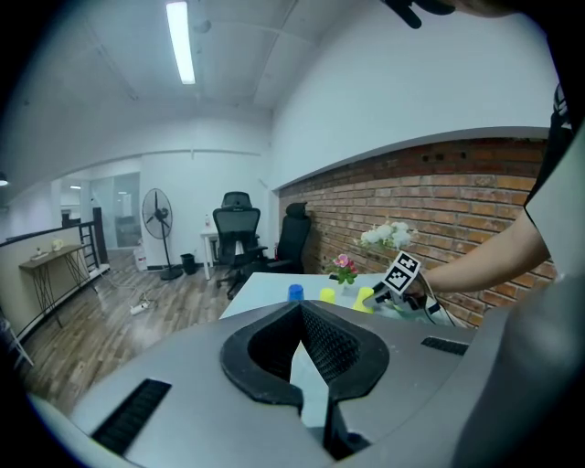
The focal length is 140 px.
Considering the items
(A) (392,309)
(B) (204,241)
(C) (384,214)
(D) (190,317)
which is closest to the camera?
(A) (392,309)

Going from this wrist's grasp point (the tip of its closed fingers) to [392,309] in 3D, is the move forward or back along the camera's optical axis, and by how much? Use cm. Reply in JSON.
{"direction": "forward", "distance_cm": 29.1}

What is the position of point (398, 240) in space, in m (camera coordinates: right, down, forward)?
(0.351, 0.029, 0.428)

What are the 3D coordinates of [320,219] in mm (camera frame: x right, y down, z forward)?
(228, -132, 1413)

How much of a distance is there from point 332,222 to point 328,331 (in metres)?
1.218

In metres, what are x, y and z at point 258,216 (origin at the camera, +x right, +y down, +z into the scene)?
(-0.467, -0.193, 1.579)

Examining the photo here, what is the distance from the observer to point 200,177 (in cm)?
207.2

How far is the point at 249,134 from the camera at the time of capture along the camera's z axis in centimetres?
226.9

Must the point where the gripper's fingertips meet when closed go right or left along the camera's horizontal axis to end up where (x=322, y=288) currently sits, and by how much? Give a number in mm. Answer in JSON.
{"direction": "right", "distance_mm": 96}

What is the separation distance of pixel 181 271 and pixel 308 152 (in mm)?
2722

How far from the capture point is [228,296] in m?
1.529

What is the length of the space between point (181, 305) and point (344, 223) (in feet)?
6.540

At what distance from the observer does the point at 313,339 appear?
0.260 ft

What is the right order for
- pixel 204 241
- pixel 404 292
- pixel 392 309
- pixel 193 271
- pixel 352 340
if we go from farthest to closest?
1. pixel 193 271
2. pixel 204 241
3. pixel 392 309
4. pixel 404 292
5. pixel 352 340

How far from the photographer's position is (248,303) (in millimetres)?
463

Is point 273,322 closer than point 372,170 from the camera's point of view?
Yes

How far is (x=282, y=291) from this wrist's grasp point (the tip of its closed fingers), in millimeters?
486

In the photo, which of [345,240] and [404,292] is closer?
[404,292]

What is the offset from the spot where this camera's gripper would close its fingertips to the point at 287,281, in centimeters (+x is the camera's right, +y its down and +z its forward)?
(-5.9, 17.9, 52.0)

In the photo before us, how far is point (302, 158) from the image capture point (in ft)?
4.543

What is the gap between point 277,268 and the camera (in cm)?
111.7

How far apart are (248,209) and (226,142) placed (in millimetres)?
1750

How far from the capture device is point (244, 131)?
7.279 ft

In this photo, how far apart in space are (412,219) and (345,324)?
81.0 cm

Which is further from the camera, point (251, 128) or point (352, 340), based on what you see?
point (251, 128)

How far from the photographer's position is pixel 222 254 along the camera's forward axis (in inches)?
58.69

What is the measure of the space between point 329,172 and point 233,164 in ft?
6.394
